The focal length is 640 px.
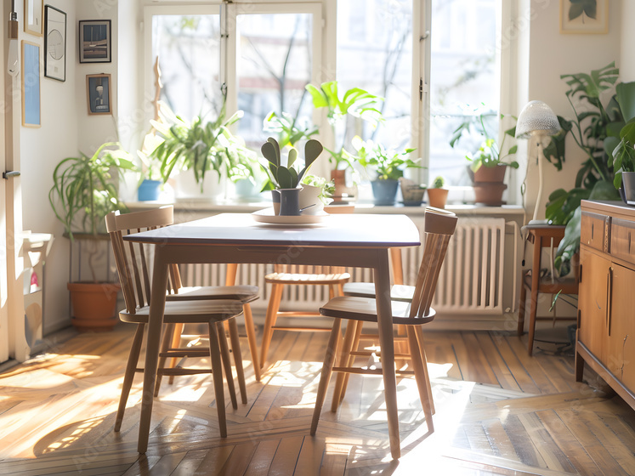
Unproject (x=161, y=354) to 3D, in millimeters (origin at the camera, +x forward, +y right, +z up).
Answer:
(2436, -587, -439)

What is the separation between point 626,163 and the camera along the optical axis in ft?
9.07

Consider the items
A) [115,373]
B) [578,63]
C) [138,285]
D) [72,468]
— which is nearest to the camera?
[72,468]

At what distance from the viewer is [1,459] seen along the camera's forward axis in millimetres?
2191

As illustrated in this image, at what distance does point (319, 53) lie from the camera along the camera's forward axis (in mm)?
4345

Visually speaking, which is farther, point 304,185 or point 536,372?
point 536,372

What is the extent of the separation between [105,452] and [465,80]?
3233 mm

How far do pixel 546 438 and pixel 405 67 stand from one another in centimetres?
277

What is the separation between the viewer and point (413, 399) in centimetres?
280

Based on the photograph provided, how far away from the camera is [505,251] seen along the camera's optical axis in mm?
4120

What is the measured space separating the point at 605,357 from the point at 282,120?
8.30 ft

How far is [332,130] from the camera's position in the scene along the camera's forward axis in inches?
171

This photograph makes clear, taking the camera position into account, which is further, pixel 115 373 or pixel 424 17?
pixel 424 17

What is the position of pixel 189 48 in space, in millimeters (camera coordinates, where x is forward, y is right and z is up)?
(4515, -894, 1326)

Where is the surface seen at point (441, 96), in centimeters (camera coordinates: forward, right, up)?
(432, 84, 96)

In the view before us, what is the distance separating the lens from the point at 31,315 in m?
3.55

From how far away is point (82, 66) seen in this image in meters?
4.36

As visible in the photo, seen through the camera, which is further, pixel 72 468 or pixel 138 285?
pixel 138 285

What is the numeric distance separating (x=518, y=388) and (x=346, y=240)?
4.69 feet

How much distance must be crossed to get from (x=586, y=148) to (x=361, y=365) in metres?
1.87

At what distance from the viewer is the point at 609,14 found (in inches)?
152

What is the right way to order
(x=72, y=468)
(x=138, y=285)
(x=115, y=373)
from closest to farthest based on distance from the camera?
(x=72, y=468) < (x=138, y=285) < (x=115, y=373)

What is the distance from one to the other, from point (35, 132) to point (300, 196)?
2.07 m
